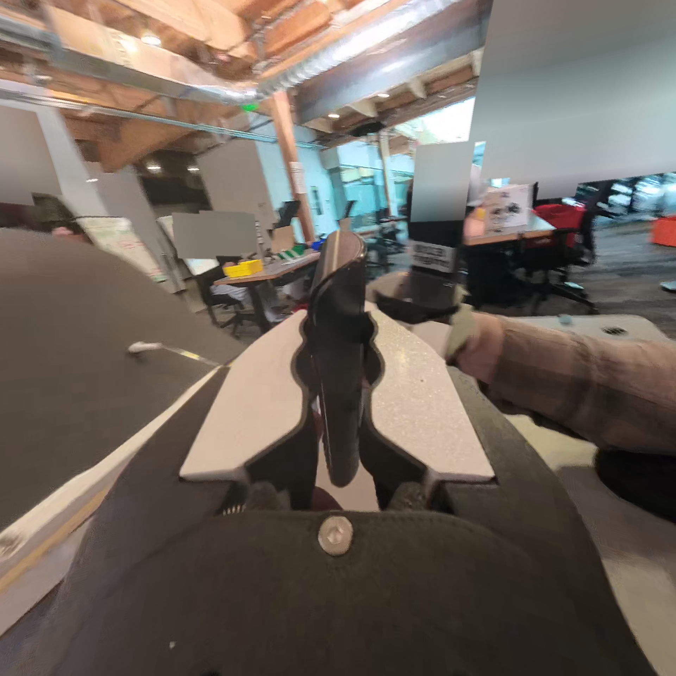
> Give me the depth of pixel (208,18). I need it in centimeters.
About 307.4 cm
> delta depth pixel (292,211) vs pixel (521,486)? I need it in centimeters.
About 253.5 cm
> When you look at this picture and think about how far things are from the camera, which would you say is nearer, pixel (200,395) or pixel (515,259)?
Pixel (200,395)
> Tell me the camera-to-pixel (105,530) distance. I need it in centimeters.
About 5.3 cm
